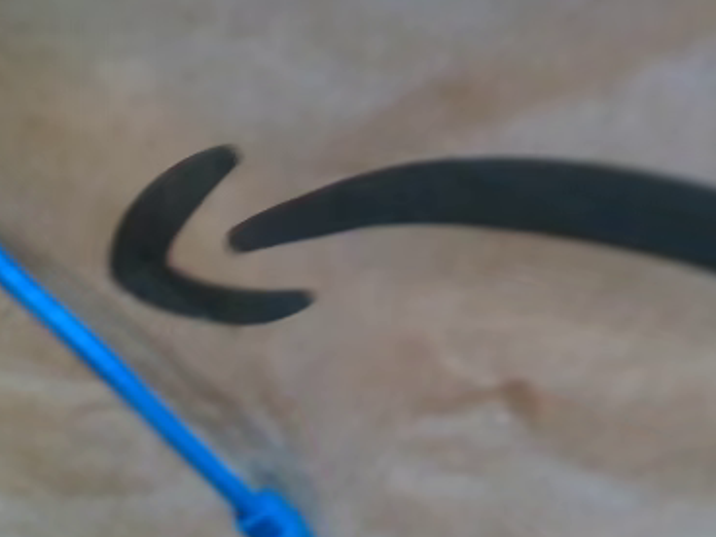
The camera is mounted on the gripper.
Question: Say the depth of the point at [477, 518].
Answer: 0.341 metres

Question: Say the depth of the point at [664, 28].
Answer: 0.275 metres

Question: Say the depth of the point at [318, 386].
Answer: 0.327 metres

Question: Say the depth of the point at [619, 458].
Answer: 0.328 metres

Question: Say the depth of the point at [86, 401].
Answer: 0.333 metres

